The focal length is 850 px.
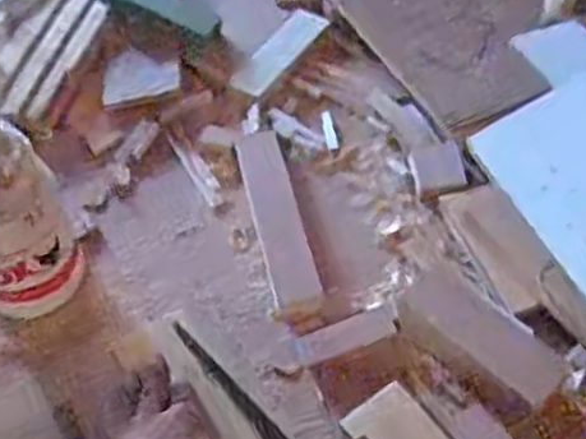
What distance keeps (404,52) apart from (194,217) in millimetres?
252

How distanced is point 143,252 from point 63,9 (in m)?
0.286

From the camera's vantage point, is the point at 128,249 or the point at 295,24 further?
the point at 295,24

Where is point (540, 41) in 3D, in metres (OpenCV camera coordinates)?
(0.211, -0.152, 0.733)

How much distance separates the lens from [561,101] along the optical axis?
69.5 centimetres

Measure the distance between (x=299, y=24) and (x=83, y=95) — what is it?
0.217 meters

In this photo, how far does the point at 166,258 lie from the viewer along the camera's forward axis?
67.6 centimetres

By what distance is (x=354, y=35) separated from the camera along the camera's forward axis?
2.670ft

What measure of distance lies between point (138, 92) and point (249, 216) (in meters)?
0.171

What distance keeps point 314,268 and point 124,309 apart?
0.492 ft

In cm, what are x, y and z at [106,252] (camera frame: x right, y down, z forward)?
(-15.0, 2.6, 67.7)

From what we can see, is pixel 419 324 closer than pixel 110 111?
Yes

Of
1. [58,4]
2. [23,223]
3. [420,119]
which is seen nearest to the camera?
[23,223]

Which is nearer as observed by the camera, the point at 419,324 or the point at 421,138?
the point at 419,324

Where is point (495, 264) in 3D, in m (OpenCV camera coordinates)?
(0.155, 0.035, 0.652)

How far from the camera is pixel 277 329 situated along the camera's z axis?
63.4 cm

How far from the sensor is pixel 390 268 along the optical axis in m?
0.664

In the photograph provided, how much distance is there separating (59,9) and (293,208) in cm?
32.0

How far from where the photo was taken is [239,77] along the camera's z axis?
30.56 inches

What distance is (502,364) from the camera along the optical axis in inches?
23.46

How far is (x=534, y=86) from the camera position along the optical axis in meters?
0.710

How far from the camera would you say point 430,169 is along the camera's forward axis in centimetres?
71.7

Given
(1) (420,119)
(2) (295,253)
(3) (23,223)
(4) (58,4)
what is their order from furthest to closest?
(4) (58,4)
(1) (420,119)
(2) (295,253)
(3) (23,223)
